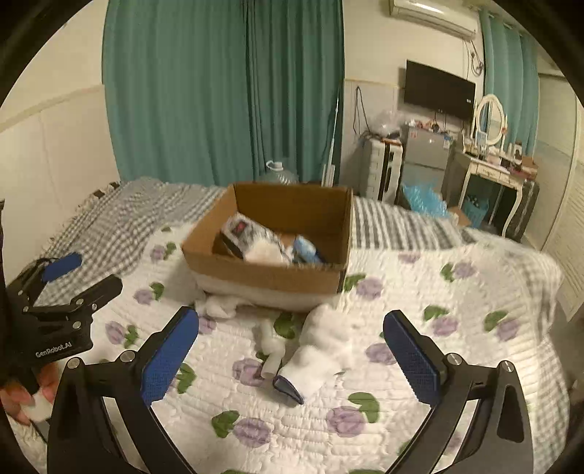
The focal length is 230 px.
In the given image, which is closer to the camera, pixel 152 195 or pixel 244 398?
pixel 244 398

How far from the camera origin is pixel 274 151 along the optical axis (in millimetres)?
2082

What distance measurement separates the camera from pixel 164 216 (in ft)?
1.638

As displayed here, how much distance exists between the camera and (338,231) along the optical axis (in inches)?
16.06

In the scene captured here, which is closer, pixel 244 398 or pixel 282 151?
pixel 244 398

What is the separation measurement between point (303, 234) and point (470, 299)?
327 millimetres

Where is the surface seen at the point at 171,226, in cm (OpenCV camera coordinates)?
(-26.6, -4.0, 45.1)

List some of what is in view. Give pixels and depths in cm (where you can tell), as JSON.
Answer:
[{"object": "brown cardboard box", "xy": [270, 277], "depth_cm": 25.3}, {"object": "dressing table", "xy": [493, 171]}, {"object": "small fridge", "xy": [423, 157], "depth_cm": 142.0}, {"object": "plastic-wrapped pack", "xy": [241, 230], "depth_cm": 29.7}, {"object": "grey checked blanket", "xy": [120, 219], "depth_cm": 42.7}, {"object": "small white roll", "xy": [272, 346], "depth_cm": 26.5}]

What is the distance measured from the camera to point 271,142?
2.035 meters

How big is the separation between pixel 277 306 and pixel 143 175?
41.51 inches

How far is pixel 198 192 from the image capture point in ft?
1.953

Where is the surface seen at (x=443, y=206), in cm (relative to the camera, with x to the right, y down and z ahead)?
(101.0, -25.1, 123.4)

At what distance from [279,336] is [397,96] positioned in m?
2.061

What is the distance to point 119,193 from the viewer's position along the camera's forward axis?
2.153 feet

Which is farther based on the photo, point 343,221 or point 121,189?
point 121,189

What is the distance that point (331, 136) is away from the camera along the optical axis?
1.874 m

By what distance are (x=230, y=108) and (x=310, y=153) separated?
2.858 ft

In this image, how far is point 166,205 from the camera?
55.4 centimetres
